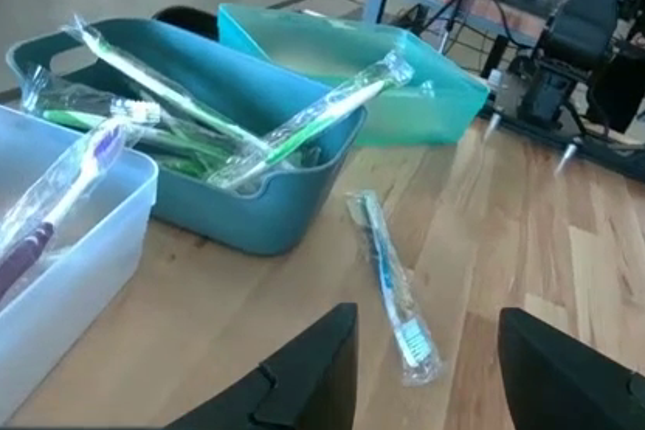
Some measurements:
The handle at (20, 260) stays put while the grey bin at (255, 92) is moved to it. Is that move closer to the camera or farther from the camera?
closer
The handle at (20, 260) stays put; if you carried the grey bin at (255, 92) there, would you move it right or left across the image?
left
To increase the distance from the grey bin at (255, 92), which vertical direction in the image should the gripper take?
down
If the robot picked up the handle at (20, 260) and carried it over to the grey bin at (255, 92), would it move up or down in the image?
up
